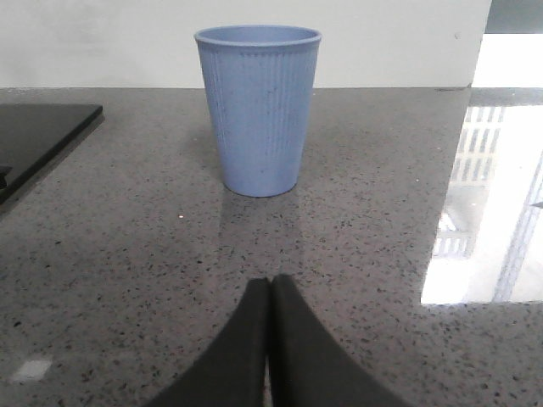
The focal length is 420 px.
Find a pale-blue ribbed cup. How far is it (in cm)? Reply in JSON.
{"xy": [259, 111], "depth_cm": 25.6}
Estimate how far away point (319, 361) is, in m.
0.073
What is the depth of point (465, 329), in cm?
19.4
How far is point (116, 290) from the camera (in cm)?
21.3
